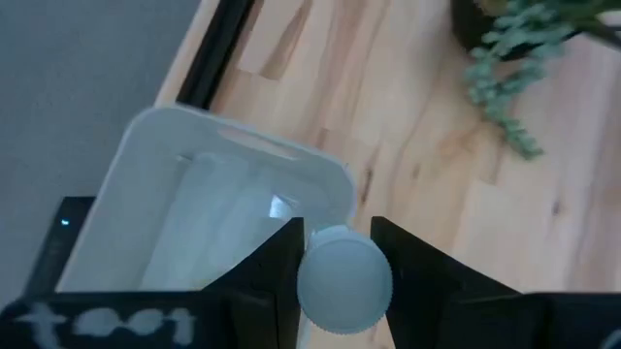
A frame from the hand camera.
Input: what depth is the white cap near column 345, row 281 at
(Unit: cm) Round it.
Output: 8
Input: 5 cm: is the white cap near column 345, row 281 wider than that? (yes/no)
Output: no
